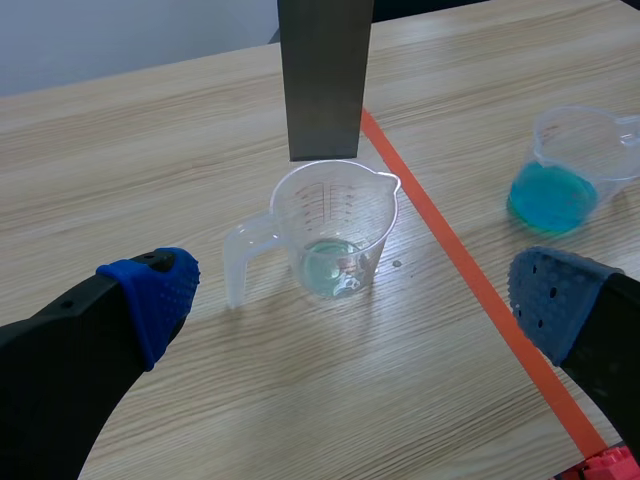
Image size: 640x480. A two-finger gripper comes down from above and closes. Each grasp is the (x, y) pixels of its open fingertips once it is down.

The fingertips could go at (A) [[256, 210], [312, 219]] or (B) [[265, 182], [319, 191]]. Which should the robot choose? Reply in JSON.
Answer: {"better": "A", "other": "finger_hits_object"}

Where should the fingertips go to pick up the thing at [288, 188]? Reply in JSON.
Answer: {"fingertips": [[323, 252], [323, 297]]}

